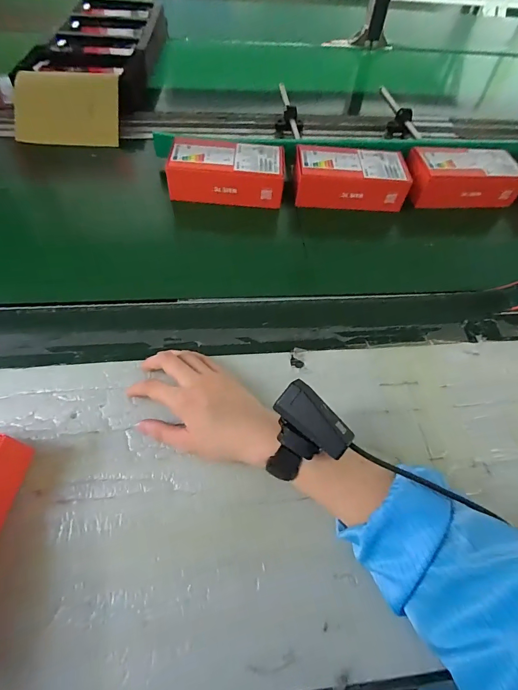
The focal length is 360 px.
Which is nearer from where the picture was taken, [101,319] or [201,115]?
[101,319]

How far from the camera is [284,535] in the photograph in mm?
330

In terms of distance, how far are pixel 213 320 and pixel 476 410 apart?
1.099ft

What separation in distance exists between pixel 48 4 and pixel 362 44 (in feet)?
4.921

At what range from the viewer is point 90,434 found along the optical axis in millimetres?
374

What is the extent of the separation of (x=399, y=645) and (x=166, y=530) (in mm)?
220

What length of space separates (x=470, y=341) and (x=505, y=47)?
7.333 ft

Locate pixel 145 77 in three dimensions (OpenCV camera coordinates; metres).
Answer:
(-0.245, -0.577, 0.767)

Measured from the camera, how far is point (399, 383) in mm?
417

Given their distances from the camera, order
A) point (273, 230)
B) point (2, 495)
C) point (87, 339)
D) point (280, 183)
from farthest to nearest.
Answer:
point (273, 230) > point (280, 183) > point (87, 339) > point (2, 495)

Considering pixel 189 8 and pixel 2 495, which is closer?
pixel 2 495

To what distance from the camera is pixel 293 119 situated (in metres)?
0.671

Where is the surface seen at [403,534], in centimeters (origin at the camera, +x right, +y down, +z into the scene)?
(11.3, 14.8, 27.7)

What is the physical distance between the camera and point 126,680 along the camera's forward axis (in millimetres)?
276

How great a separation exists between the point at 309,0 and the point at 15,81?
5.494ft

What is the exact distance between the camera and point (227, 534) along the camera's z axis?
332 millimetres

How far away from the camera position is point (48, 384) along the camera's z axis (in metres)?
0.396

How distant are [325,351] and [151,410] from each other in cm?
21.2

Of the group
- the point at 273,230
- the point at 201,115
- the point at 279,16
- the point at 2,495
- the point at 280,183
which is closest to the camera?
the point at 2,495

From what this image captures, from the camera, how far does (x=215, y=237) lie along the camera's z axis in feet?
2.137

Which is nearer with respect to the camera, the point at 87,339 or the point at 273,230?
the point at 87,339

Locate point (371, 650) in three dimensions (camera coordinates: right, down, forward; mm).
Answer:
(92, 250, 291)

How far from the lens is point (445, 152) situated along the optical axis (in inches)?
24.24
